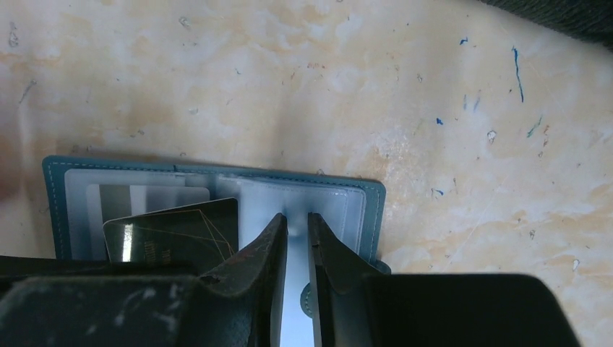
Query: Give the 3D distance separating pixel x=286, y=70 and pixel x=89, y=46. Report lengths in cm. A rough figure will do.
Result: Roughly 9 cm.
Query: What is the Euclidean distance between pixel x=559, y=48 and pixel x=551, y=136? Report lengths in cm. A rough figure will do.
Result: Roughly 4 cm.
Query: In the actual world, pixel x=61, y=162 is how far from pixel x=77, y=235? Report lengths in cm. A rough figure will do.
Result: Roughly 3 cm.
Query: Depth reading at pixel x=286, y=70? Report lengths in cm. A rough figure will do.
Result: Roughly 14 cm.
Query: How far into the scene is pixel x=89, y=46, counting from the camera? Report lengths in cm. A rough figure will do.
Result: Roughly 14 cm.
Query: Camera distance of pixel x=380, y=150? Report lengths in cm. A rough figure will do.
Result: Roughly 15 cm.
